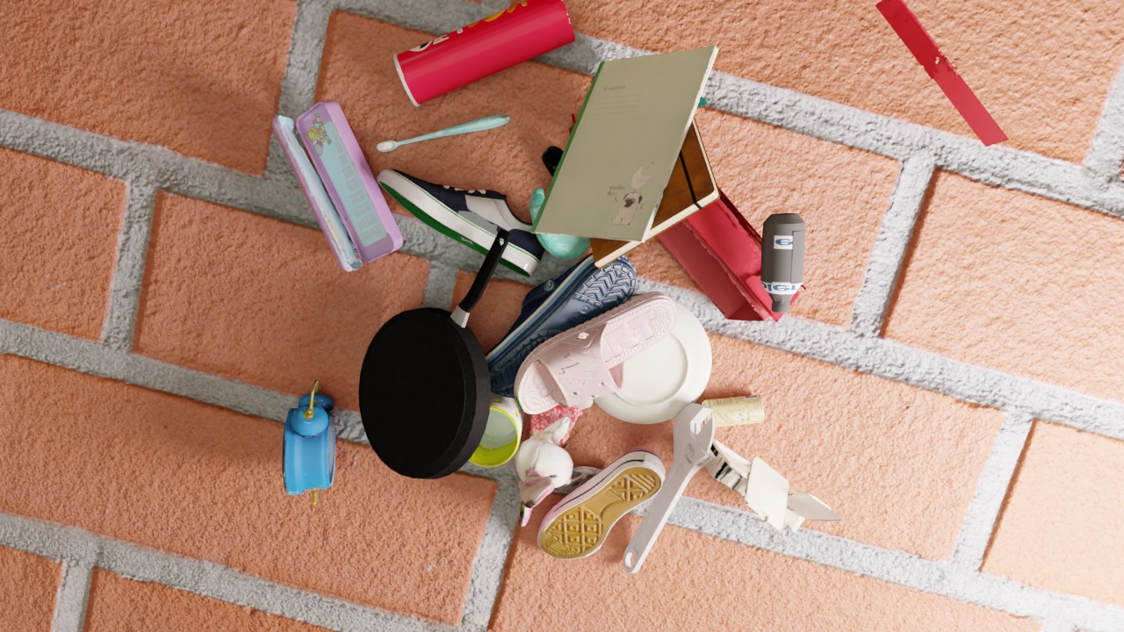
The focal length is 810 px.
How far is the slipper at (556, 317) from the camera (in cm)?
106.5
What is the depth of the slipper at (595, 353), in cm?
102.1
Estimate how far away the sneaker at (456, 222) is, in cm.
105.3
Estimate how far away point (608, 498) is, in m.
1.06
